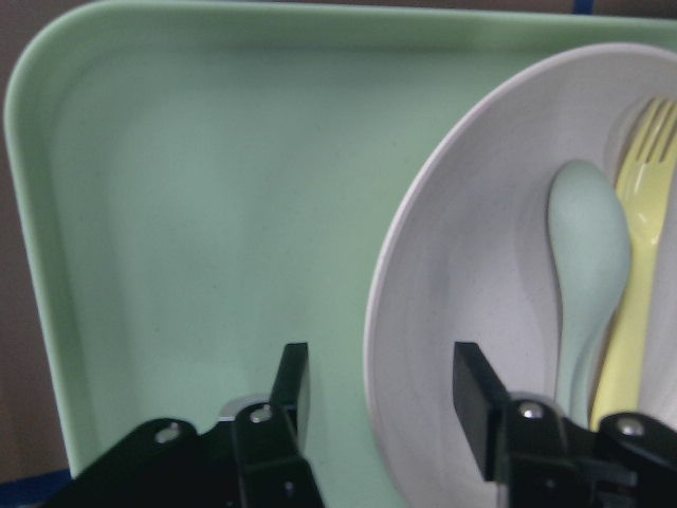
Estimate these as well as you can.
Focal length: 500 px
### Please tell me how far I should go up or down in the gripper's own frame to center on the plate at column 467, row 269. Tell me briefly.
The plate at column 467, row 269 is 1.0 inches up.

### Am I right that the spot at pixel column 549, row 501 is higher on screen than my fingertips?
No.

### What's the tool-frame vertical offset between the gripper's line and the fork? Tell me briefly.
Estimate: 2.3 inches up.

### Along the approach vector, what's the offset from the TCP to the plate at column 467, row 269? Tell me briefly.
1.4 inches forward.

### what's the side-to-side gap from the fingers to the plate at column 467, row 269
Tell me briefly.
1.3 inches to the right, more or less.

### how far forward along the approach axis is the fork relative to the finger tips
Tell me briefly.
Roughly 2.4 inches.

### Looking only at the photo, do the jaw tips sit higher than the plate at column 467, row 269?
No.

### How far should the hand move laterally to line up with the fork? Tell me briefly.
Something like 4.3 inches to the right.

